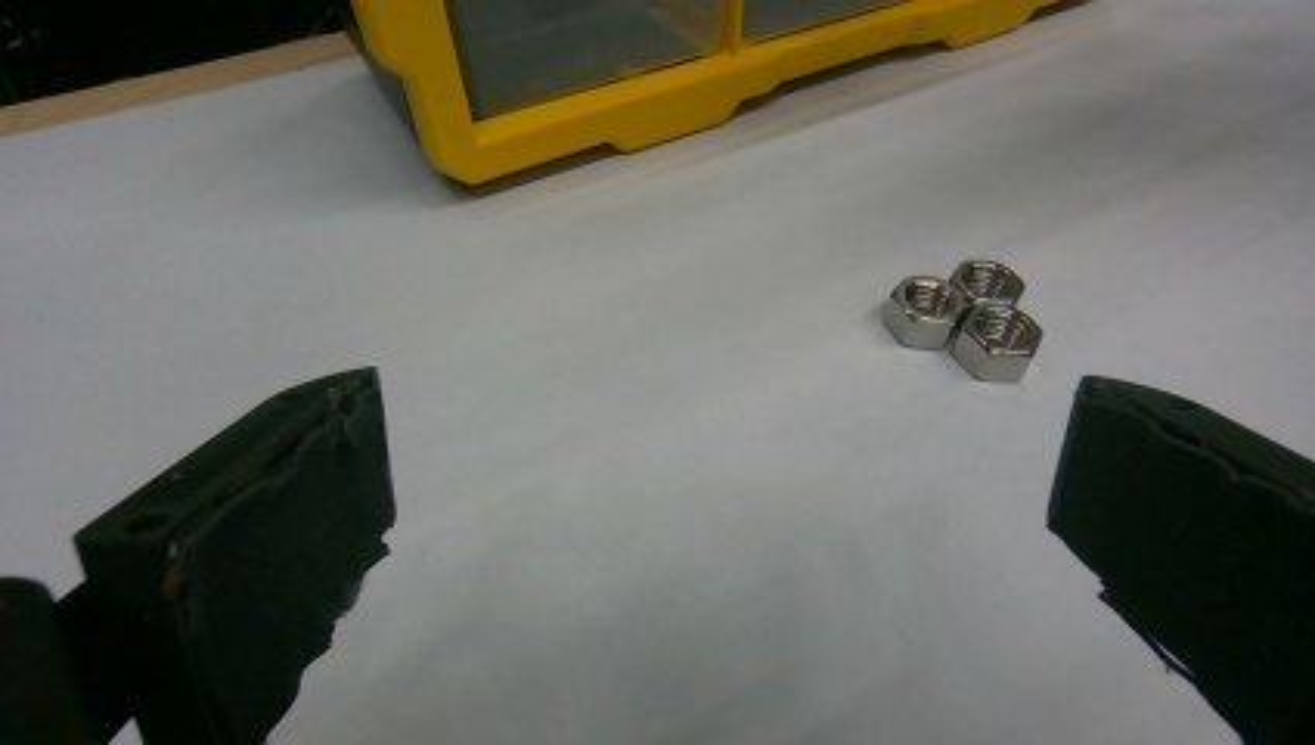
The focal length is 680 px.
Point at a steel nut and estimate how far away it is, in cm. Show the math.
Pixel: (994, 349)
Edges: (962, 326), (1031, 360)
Span in the image = sqrt((1031 - 962)^2 + (360 - 326)^2) = 77 px
Actual span ≈ 2.1 cm
Depth = focal length * actual span / span in the image = 680 * 2.1 / 77 = 18.5 cm
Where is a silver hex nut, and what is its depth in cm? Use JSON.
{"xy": [987, 284], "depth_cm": 20.7}
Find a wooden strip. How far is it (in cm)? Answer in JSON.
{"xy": [200, 79], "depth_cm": 34.5}
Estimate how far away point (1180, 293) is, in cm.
22.0
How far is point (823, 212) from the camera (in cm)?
25.4
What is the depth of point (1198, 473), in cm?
6.9
